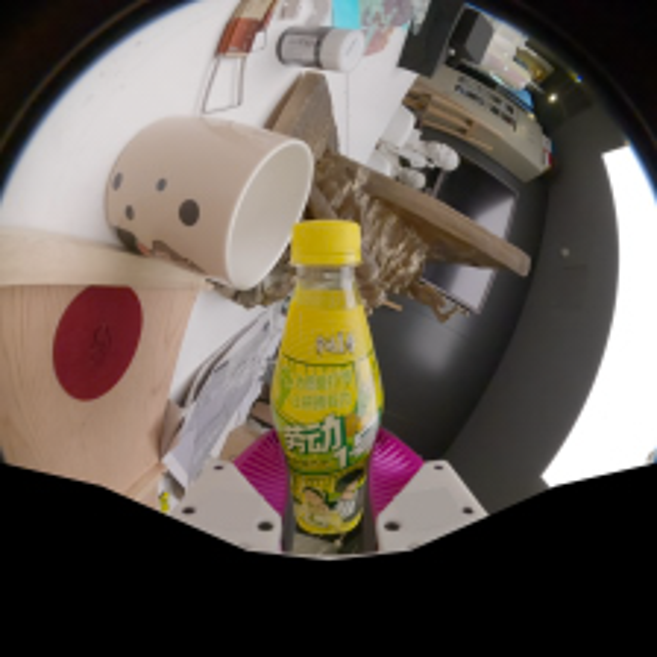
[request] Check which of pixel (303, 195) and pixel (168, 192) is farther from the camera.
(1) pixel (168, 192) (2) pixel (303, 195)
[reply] 2
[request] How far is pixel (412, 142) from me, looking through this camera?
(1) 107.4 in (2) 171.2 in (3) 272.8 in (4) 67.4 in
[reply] 4
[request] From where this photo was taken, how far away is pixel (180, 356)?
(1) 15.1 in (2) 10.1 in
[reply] 2
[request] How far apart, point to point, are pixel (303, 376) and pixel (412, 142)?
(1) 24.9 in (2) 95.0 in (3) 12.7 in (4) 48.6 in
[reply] 2
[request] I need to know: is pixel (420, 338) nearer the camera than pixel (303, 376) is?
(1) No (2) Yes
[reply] 1
